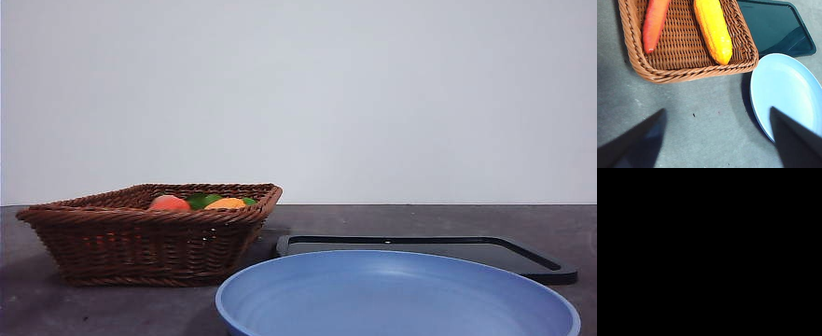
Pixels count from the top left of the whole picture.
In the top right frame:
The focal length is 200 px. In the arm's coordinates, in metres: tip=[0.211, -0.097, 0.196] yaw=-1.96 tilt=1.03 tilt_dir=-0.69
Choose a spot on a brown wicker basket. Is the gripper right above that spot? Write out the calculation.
Brown wicker basket: at (630, 41)
Going straight down, the gripper lands at: (656, 161)
Offset right in the picture: about -0.065 m
Offset up in the picture: about 0.115 m
Picture right, in the arm's axes = (cos(yaw), sin(yaw)) = (cos(-1.96), sin(-1.96)) = (-0.379, -0.925)
Picture up, in the arm's axes = (-sin(yaw), cos(yaw)) = (0.925, -0.379)
Move = offset right * picture right + offset up * picture up = -0.065 * (-0.379, -0.925) + 0.115 * (0.925, -0.379) = (0.131, 0.017) m
Target = tip + move = (0.211, -0.097) + (0.131, 0.017) = (0.342, -0.080) m
Length of the move = sqrt(0.131^2 + 0.017^2) = 0.132 m
Lined up (within 0.02 m)? 0.132 >= 0.02, so no
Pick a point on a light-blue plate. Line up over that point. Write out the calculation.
Light-blue plate: at (790, 93)
Going straight down, the gripper lands at: (656, 161)
Offset right in the picture: about 0.250 m
Offset up in the picture: about 0.146 m
Picture right, in the arm's axes = (cos(yaw), sin(yaw)) = (cos(-1.96), sin(-1.96)) = (-0.379, -0.925)
Picture up, in the arm's axes = (-sin(yaw), cos(yaw)) = (0.925, -0.379)
Move = offset right * picture right + offset up * picture up = 0.250 * (-0.379, -0.925) + 0.146 * (0.925, -0.379) = (0.040, -0.287) m
Target = tip + move = (0.211, -0.097) + (0.040, -0.287) = (0.251, -0.384) m
Length of the move = sqrt(0.040^2 + (-0.287)^2) = 0.290 m
Lined up before moving (within 0.02 m)? 0.290 >= 0.02, so no
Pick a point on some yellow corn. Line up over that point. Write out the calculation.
Yellow corn: at (713, 27)
Going straight down, the gripper lands at: (656, 161)
Offset right in the picture: about 0.045 m
Offset up in the picture: about 0.193 m
Picture right, in the arm's axes = (cos(yaw), sin(yaw)) = (cos(-1.96), sin(-1.96)) = (-0.379, -0.925)
Picture up, in the arm's axes = (-sin(yaw), cos(yaw)) = (0.925, -0.379)
Move = offset right * picture right + offset up * picture up = 0.045 * (-0.379, -0.925) + 0.193 * (0.925, -0.379) = (0.161, -0.115) m
Target = tip + move = (0.211, -0.097) + (0.161, -0.115) = (0.372, -0.212) m
Length of the move = sqrt(0.161^2 + (-0.115)^2) = 0.198 m
Lined up before moving (within 0.02 m)? 0.198 >= 0.02, so no
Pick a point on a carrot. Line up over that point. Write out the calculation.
Carrot: at (657, 6)
Going straight down, the gripper lands at: (656, 161)
Offset right in the picture: about -0.045 m
Offset up in the picture: about 0.203 m
Picture right, in the arm's axes = (cos(yaw), sin(yaw)) = (cos(-1.96), sin(-1.96)) = (-0.379, -0.925)
Picture up, in the arm's axes = (-sin(yaw), cos(yaw)) = (0.925, -0.379)
Move = offset right * picture right + offset up * picture up = -0.045 * (-0.379, -0.925) + 0.203 * (0.925, -0.379) = (0.205, -0.035) m
Target = tip + move = (0.211, -0.097) + (0.205, -0.035) = (0.416, -0.132) m
Length of the move = sqrt(0.205^2 + (-0.035)^2) = 0.208 m
Lined up before moving (within 0.02 m)? 0.208 >= 0.02, so no
